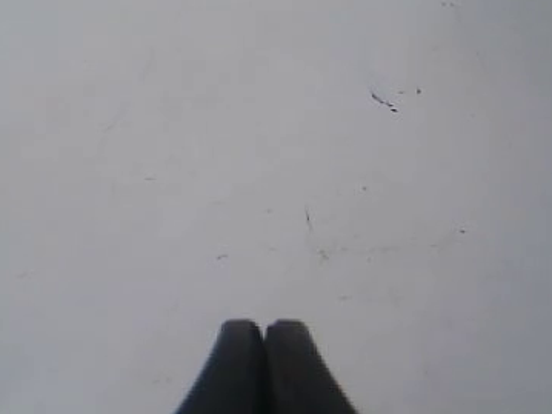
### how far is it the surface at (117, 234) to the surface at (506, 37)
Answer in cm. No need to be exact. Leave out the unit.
20

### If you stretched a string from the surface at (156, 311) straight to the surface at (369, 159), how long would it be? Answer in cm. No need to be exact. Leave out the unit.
10

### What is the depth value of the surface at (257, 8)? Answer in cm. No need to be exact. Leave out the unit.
35

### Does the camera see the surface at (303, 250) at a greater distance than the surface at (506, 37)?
No

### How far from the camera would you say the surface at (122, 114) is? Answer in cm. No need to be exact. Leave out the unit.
30

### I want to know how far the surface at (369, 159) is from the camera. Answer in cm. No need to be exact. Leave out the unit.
29

